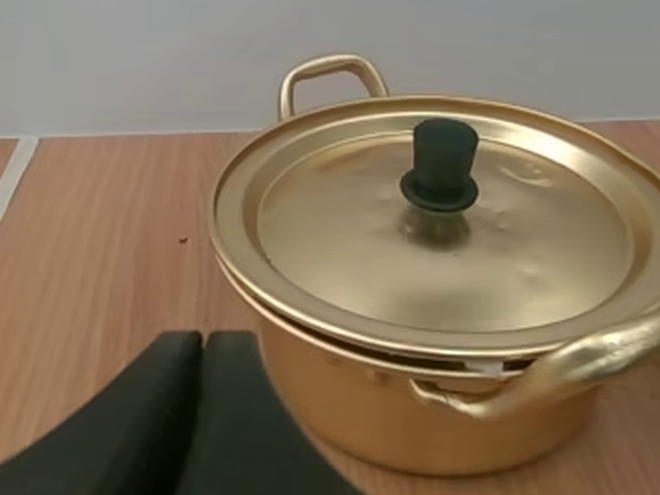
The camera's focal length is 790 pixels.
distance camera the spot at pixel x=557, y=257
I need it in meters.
0.264m
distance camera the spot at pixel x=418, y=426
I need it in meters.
0.258m
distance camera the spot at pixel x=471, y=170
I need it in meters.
0.310m
